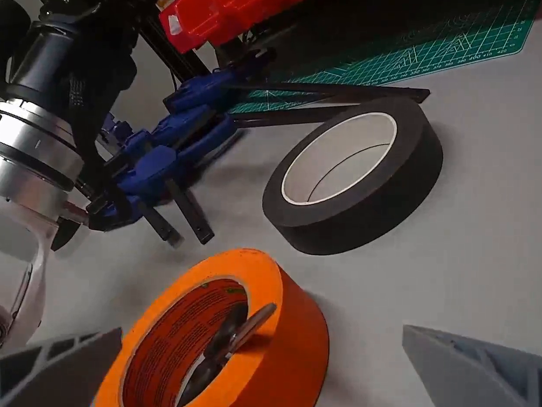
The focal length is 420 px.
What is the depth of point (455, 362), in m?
0.09
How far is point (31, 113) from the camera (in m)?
0.27
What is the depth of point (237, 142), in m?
0.48
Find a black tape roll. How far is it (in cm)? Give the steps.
Location: (329, 220)
Opposite edges: (274, 226), (433, 130)
Apparent span = √((433 - 274)² + (226 - 130)²) = 186 px
True span ≈ 10.0 cm
Depth = focal length · true span / apparent span = 420 · 10.0 / 186 = 22.6 cm
